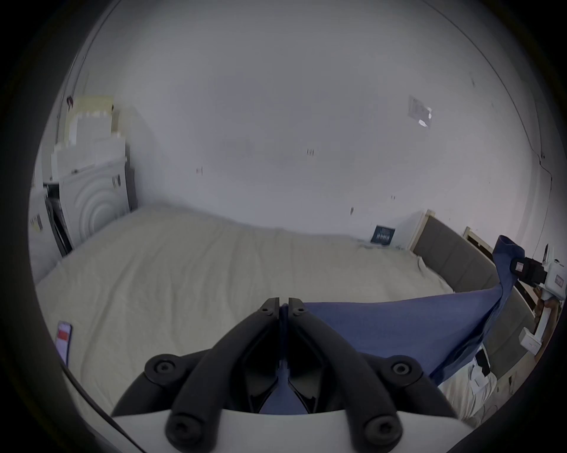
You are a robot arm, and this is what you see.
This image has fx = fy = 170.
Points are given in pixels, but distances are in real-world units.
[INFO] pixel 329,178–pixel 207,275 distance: 80.3cm
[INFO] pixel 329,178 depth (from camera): 92.6cm
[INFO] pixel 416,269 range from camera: 77.3cm
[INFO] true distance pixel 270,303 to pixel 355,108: 104.3cm
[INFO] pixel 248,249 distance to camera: 74.6cm
